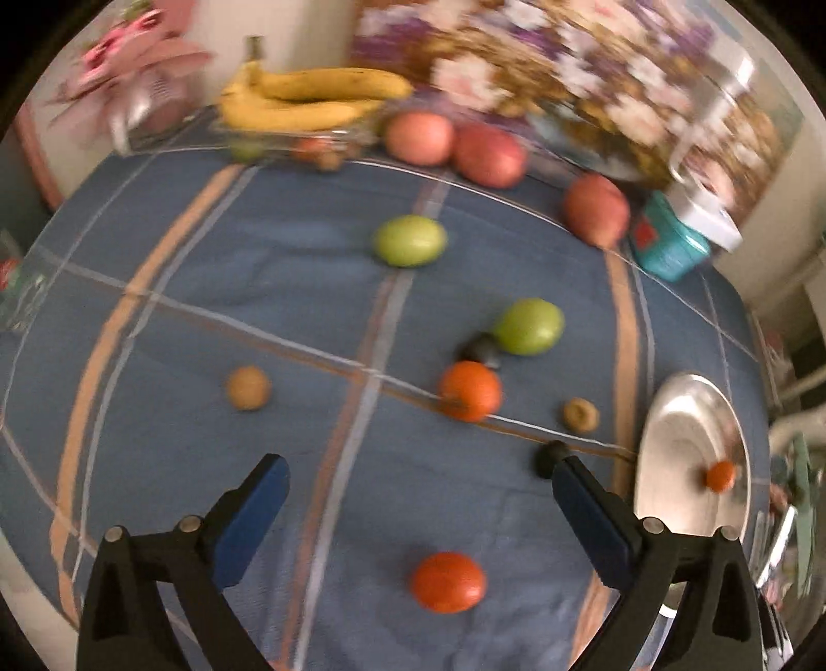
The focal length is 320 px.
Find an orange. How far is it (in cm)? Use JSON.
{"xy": [469, 387], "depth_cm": 18.2}
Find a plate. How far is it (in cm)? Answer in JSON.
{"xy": [686, 436], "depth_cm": 23.1}
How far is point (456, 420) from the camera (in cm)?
20.2
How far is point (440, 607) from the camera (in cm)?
13.4
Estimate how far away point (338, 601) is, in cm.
14.7
